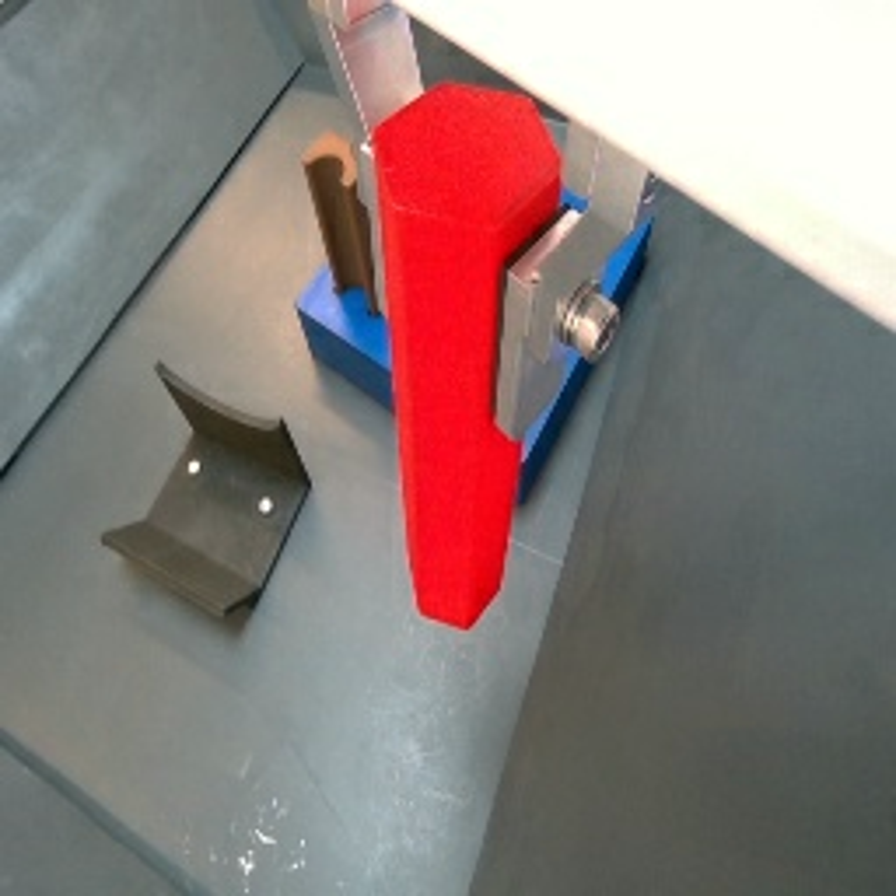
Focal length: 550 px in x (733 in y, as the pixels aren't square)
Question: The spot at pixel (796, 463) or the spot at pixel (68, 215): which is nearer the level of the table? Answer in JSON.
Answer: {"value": "spot at pixel (68, 215)"}

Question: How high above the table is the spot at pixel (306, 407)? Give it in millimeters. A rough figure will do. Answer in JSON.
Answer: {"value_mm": 0}

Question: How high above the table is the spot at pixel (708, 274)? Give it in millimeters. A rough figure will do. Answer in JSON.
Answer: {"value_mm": 65}

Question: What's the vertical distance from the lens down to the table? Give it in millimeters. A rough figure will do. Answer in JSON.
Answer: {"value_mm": 389}

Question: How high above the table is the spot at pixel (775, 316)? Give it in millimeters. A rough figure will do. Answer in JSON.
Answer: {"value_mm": 110}

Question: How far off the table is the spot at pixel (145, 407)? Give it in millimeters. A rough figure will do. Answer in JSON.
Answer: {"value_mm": 0}

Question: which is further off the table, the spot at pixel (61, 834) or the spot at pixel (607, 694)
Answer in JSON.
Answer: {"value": "spot at pixel (607, 694)"}

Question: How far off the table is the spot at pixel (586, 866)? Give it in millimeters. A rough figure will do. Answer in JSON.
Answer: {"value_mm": 69}

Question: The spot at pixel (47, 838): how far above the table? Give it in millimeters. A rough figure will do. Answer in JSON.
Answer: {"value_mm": 24}

